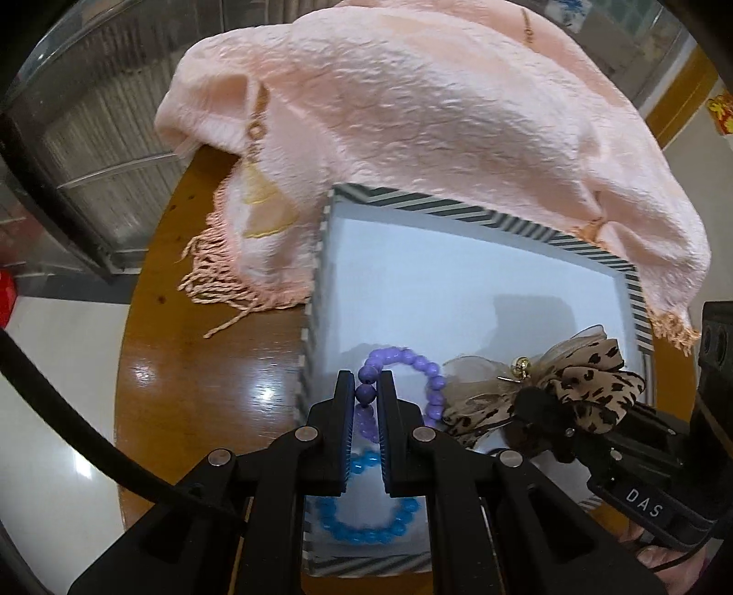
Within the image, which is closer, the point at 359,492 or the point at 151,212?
the point at 359,492

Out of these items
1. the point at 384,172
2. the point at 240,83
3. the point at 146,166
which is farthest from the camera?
the point at 146,166

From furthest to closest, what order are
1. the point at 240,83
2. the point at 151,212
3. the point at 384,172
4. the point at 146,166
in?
the point at 151,212 > the point at 146,166 > the point at 384,172 > the point at 240,83

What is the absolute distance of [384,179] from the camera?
209mm

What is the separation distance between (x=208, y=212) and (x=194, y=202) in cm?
2.2

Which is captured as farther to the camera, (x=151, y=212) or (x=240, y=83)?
(x=151, y=212)

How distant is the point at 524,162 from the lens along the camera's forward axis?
0.174 metres

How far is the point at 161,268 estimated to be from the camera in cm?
17.0

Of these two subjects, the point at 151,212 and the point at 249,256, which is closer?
the point at 249,256

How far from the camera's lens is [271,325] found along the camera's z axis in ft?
0.562

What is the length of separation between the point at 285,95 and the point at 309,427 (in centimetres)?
19.8

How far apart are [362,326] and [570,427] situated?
13.2cm

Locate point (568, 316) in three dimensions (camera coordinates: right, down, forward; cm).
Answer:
(17.9, 0.9, 20.4)

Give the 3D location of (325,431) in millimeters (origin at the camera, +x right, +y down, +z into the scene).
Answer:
(-13, 39, 82)

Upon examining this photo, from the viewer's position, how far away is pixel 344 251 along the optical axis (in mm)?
185

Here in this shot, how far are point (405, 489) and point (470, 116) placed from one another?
0.655ft

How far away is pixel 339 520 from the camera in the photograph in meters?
0.133

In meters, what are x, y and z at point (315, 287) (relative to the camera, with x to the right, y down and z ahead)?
(-0.026, -0.010, 0.140)

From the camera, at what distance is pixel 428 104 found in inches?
5.59

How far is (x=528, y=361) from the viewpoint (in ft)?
0.525

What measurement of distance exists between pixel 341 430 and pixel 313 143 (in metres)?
0.159

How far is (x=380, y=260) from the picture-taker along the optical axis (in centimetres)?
18.8

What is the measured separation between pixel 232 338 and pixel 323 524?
0.128 m
